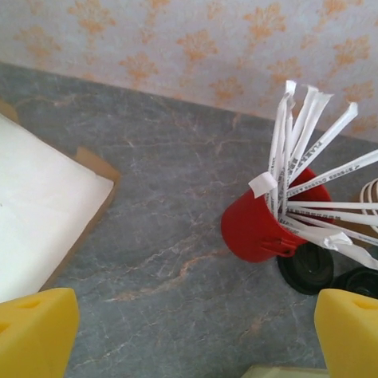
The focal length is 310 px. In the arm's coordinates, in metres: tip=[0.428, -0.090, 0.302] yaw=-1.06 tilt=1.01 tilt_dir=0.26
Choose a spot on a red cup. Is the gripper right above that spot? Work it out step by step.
Red cup: pixel (256, 230)
Where the gripper would land: (99, 345)
Gap right in the picture: about 0.151 m
Gap up in the picture: about 0.117 m
Picture right, in the arm's axes = (cos(yaw), sin(yaw)) = (cos(-1.06), sin(-1.06)) = (0.489, -0.872)
Picture up, in the arm's axes = (-sin(yaw), cos(yaw)) = (0.872, 0.489)
Move = gap right * picture right + gap up * picture up = 0.151 * (0.489, -0.872) + 0.117 * (0.872, 0.489) = (0.176, -0.074) m
New position = tip + move = (0.428, -0.090) + (0.176, -0.074) = (0.604, -0.164) m
Length of the move = sqrt(0.176^2 + (-0.074)^2) = 0.191 m
Lined up (within 0.02 m)? 0.191 >= 0.02, so no
